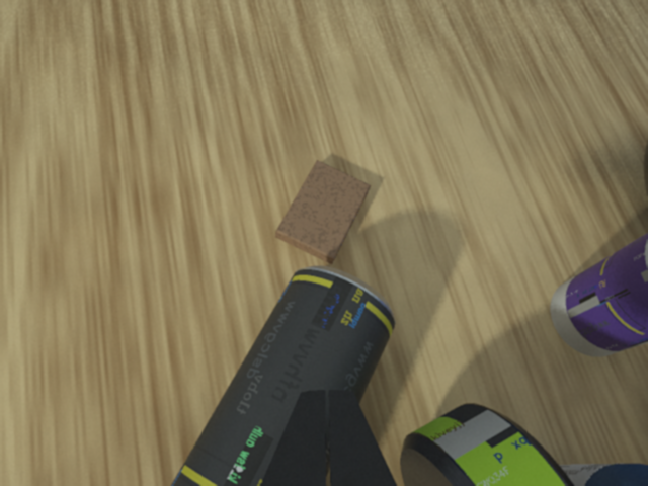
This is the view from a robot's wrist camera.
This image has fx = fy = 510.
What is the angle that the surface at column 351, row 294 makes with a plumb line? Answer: 87 deg
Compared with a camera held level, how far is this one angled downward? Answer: 65 deg
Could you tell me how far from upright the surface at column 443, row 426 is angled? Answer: 19 deg
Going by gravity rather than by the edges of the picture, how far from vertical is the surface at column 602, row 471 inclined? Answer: 0 deg
